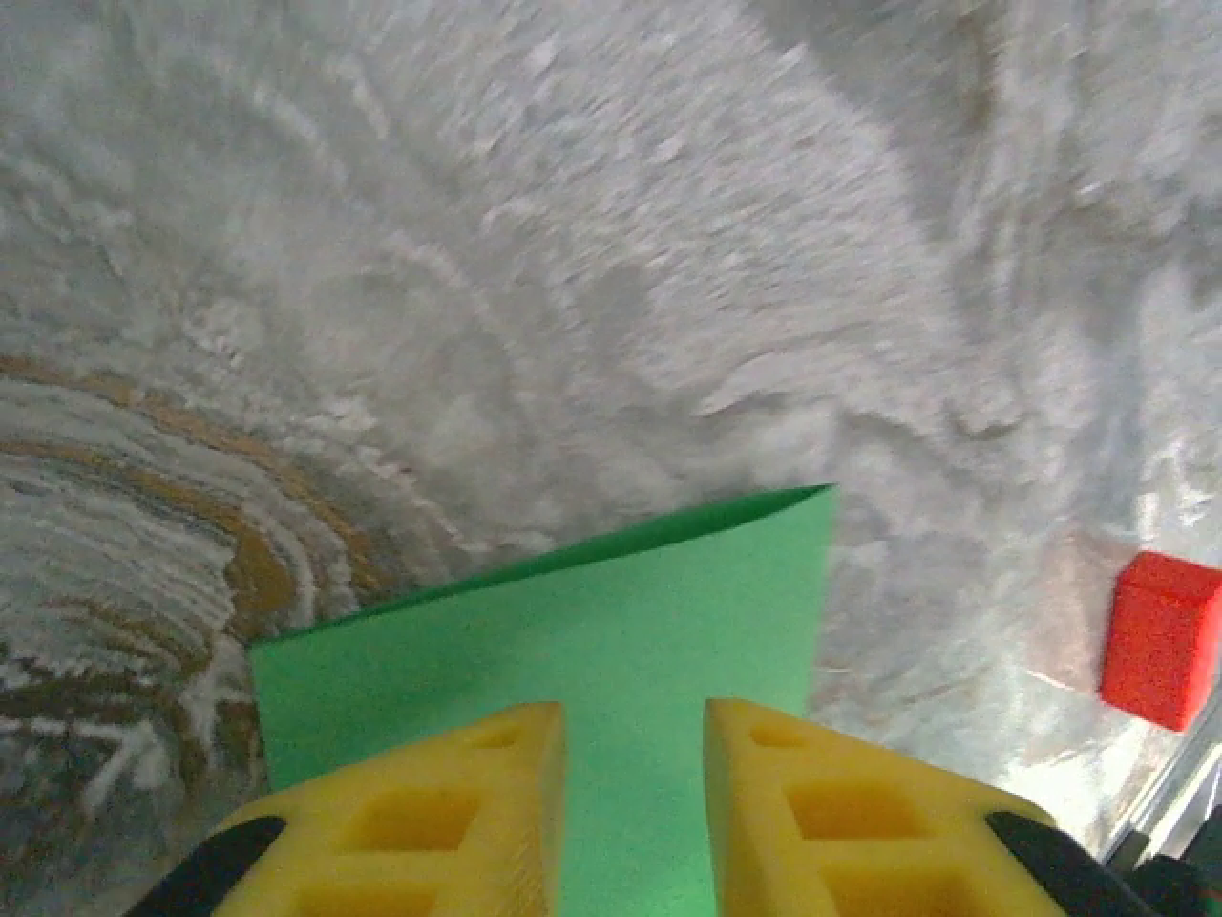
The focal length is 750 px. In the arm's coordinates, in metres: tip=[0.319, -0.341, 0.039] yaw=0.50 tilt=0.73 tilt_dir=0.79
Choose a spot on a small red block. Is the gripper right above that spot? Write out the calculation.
Small red block: at (1161, 639)
Going straight down, the gripper lands at: (531, 670)
Offset right in the image ≈ 0.269 m
Offset up in the image ≈ -0.082 m (as if seen from straight overhead; perspective puts the point's pixel above the landing spot)
Image right, in the arm's axes = (cos(yaw), sin(yaw)) = (cos(0.50), sin(0.50)) = (0.878, 0.479)
Image up, in the arm's axes = (-sin(yaw), cos(yaw)) = (-0.479, 0.878)
Move = offset right · image right + offset up · image up = 0.269 · (0.878, 0.479) + (-0.082) · (-0.479, 0.878) = (0.275, 0.057) m
Target = tip + move = (0.319, -0.341) + (0.275, 0.057) = (0.594, -0.284) m
Length of the move = √(0.275² + 0.057²) = 0.281 m
Lined up (within 0.02 m)? 0.281 ≥ 0.02, so no
